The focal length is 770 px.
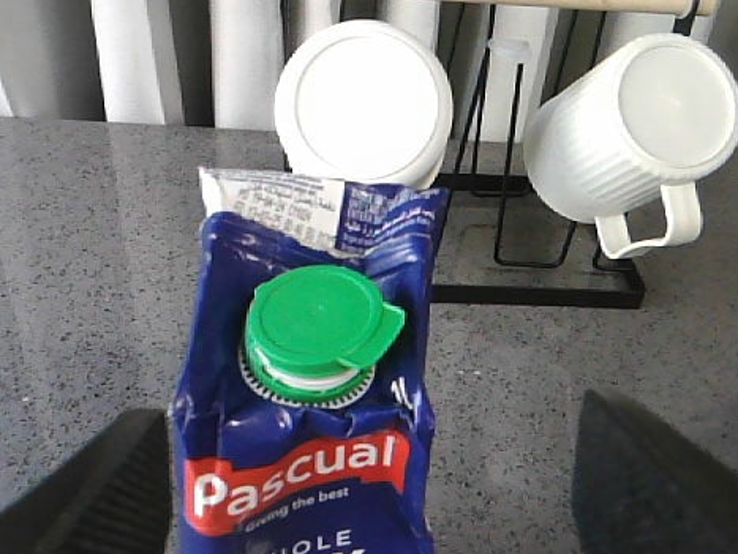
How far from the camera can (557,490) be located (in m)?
0.368

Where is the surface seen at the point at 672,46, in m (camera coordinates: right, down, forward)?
(0.147, -0.112, 0.369)

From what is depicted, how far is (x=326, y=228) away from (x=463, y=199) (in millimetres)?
361

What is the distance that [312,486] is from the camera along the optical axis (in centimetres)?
18.0

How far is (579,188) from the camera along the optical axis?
411mm

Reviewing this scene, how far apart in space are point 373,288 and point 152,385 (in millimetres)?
259

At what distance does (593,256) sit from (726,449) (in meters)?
0.150

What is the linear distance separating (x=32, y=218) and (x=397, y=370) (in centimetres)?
40.0

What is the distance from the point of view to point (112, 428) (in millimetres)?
102

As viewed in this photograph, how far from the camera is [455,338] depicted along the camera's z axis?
442mm

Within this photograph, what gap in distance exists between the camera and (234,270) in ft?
0.592

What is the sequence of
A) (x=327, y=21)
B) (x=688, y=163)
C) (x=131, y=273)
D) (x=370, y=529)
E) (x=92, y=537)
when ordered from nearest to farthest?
1. (x=92, y=537)
2. (x=370, y=529)
3. (x=688, y=163)
4. (x=131, y=273)
5. (x=327, y=21)

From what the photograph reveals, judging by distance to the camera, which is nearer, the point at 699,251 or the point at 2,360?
the point at 2,360

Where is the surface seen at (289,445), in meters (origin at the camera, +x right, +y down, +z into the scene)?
(-0.017, 0.036, 0.169)

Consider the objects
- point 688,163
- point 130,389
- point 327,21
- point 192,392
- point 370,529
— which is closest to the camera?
point 192,392

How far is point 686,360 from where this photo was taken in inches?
17.45

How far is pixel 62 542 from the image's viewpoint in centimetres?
7.8

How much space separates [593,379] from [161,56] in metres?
0.374

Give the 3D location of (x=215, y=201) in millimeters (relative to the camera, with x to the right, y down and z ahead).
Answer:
(-37, -19, 190)

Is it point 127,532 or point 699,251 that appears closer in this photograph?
point 127,532

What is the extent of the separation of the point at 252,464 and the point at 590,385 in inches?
11.55

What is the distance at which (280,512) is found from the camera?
0.591ft

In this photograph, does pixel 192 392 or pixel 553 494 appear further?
pixel 553 494
